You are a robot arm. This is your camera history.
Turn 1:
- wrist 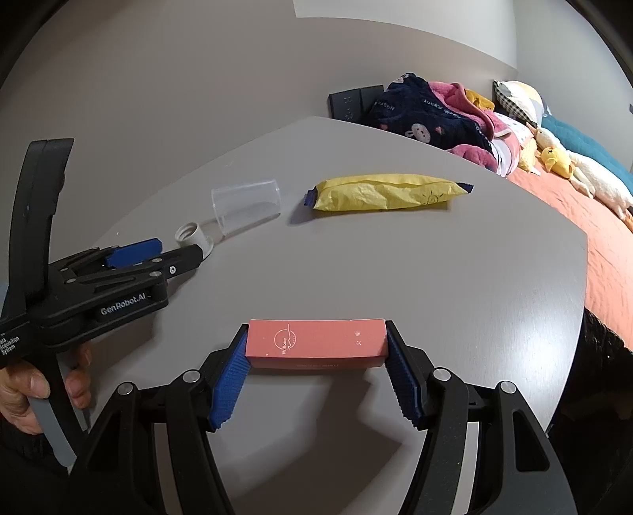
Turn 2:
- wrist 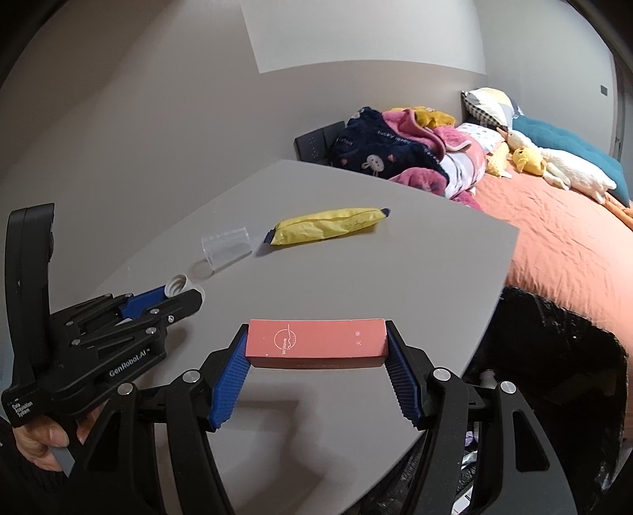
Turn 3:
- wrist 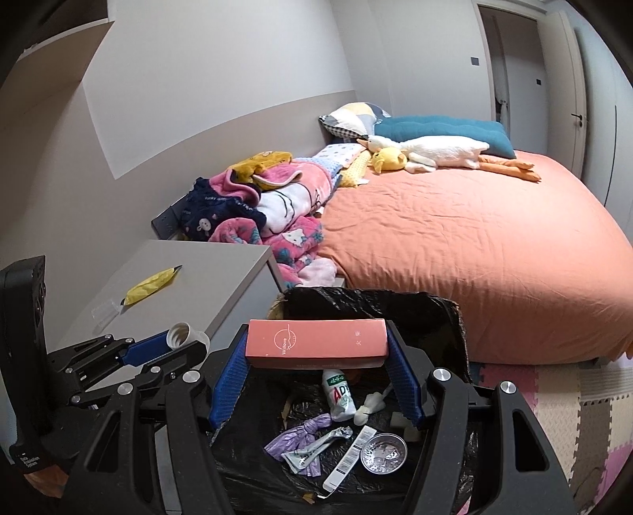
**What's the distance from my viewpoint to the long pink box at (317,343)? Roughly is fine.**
Approximately 10 cm

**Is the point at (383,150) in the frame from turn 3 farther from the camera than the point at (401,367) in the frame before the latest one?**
Yep

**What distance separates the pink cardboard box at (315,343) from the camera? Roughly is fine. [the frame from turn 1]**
Approximately 10 cm

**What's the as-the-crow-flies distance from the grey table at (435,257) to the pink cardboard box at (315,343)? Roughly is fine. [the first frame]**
Approximately 11 cm

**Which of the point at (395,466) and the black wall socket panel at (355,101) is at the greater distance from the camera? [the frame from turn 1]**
The black wall socket panel at (355,101)

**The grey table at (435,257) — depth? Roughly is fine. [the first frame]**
Approximately 16 cm

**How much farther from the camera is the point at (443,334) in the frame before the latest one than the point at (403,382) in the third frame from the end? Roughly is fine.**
9 cm

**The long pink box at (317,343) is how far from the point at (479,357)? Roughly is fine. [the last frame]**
Approximately 91 cm

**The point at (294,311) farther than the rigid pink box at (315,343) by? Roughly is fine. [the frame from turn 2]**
Approximately 12 cm

